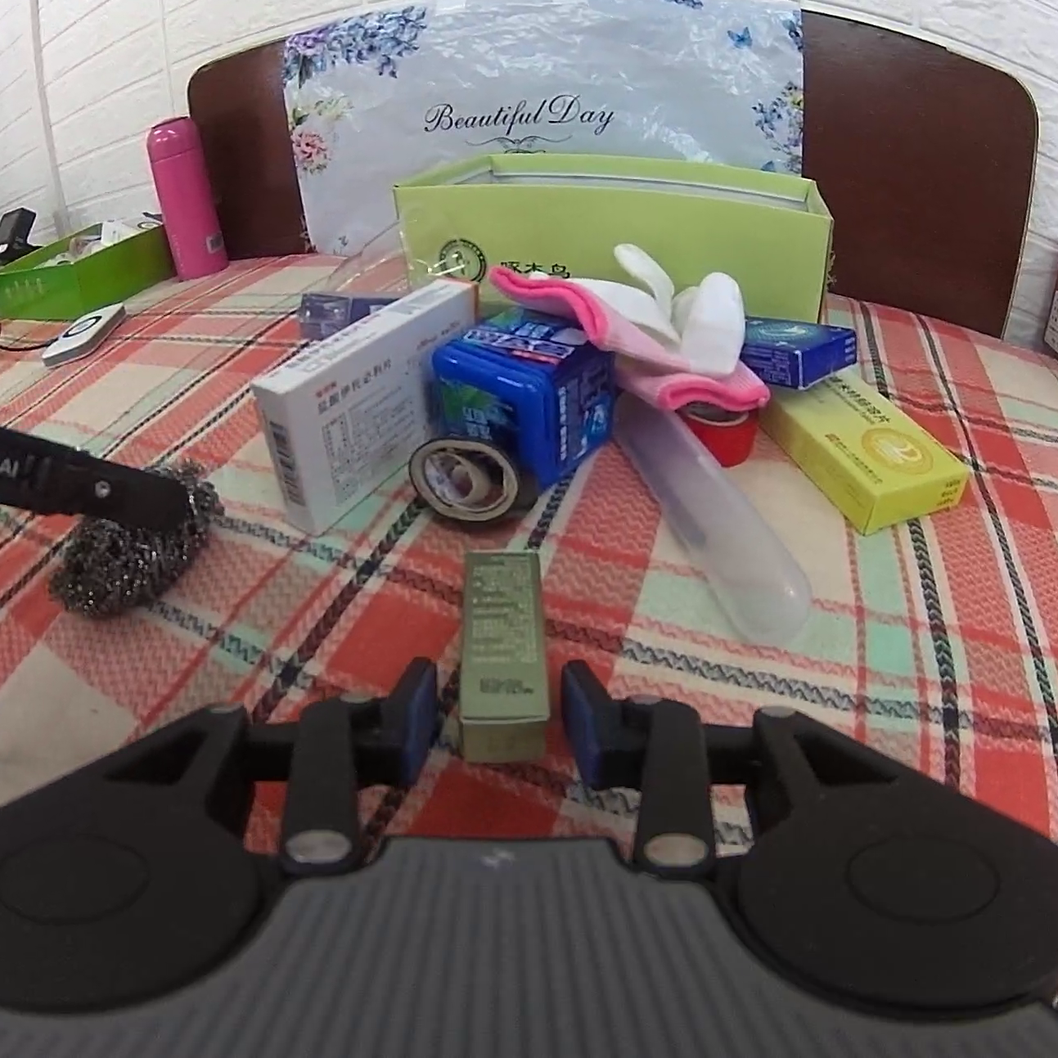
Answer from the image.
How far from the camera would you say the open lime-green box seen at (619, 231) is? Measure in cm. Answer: Around 32.4 centimetres
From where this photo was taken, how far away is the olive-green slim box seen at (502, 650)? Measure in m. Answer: Around 0.140 metres
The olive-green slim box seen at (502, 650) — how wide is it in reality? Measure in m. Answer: Around 0.020 metres
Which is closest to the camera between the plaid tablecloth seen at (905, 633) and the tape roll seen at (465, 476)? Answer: The plaid tablecloth
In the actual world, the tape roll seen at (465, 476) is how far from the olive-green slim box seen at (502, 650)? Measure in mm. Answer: Around 102 millimetres
